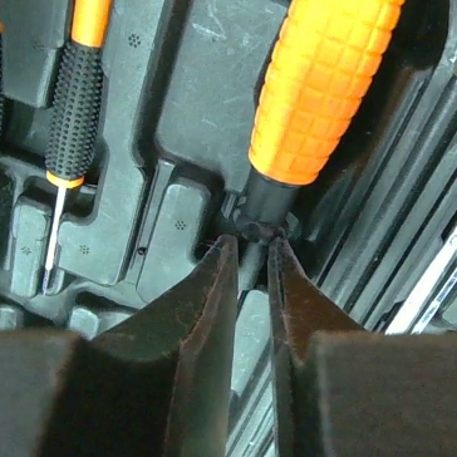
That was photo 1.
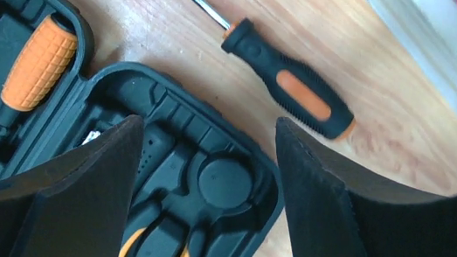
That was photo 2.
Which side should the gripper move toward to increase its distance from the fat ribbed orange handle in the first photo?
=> left
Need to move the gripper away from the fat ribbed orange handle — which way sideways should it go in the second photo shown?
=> right
